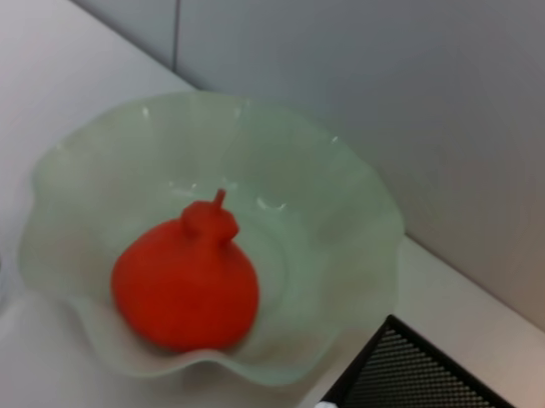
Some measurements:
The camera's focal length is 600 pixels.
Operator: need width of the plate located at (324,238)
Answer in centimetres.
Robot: 21.1
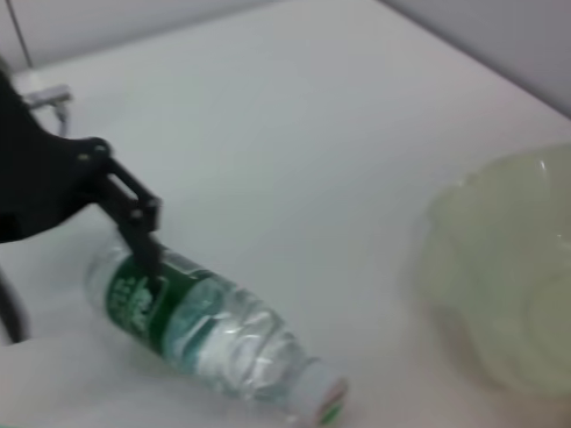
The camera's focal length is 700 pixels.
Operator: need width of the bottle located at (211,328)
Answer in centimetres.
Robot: 5.6
